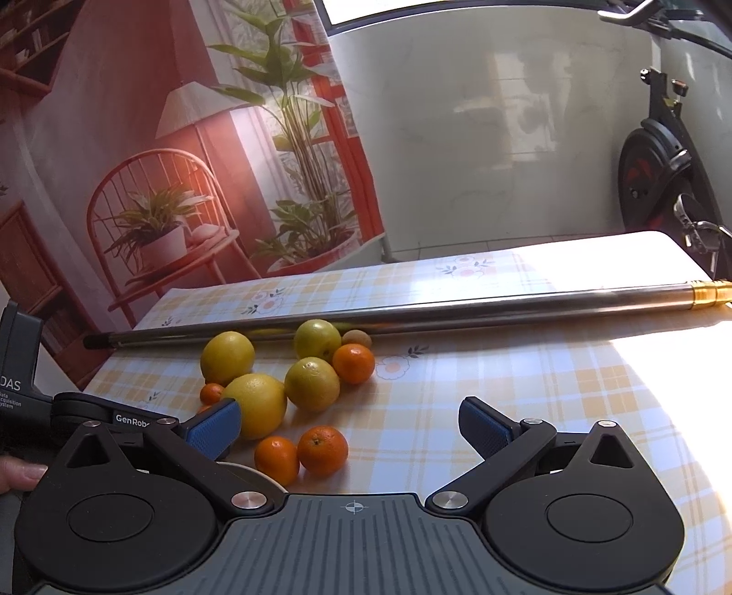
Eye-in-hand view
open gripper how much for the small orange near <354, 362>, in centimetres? About 3.8 cm.
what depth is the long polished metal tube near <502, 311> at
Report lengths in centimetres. About 29.7 cm.
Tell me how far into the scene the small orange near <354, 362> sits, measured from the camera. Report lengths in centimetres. About 29.5 cm.
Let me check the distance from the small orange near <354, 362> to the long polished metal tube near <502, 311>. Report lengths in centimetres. About 14.5 cm.
